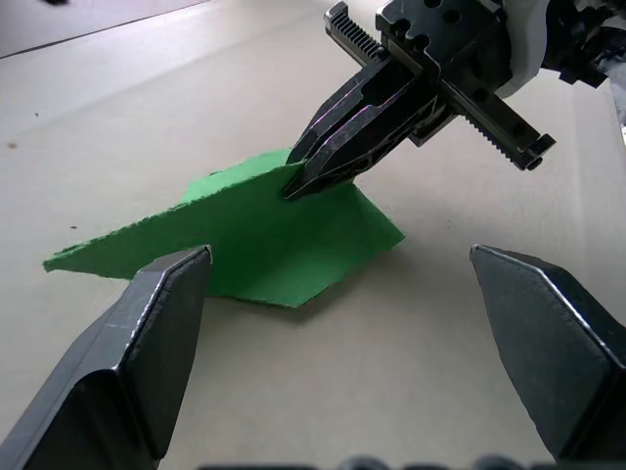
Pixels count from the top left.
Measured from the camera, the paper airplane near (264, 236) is 178 mm away.
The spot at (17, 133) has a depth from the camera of 192 mm.
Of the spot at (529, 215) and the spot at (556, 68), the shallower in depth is the spot at (556, 68).
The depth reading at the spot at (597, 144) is 338 mm.
